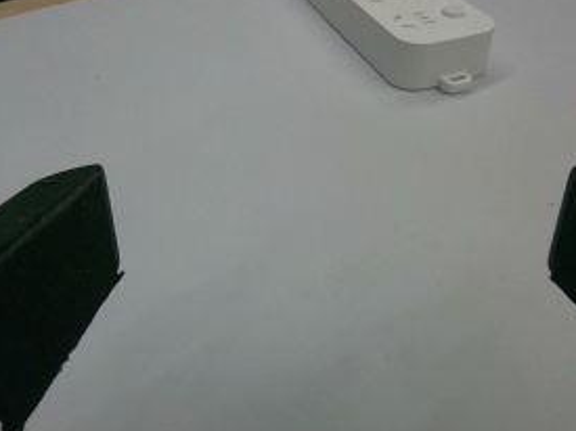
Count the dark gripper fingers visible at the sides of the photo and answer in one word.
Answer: Two
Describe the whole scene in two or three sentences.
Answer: A white power strip lies on a plain, pale surface and is cut off by the top edge of the photo. Two dark gripper fingers reach in from the left and right sides, with nothing between them.
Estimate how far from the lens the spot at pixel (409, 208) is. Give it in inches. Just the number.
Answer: 8.4
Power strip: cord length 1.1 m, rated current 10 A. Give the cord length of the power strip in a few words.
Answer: 1.1 m
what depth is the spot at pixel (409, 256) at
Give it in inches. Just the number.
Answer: 7.7
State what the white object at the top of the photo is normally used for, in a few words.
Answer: Supplying power to plugged-in devices
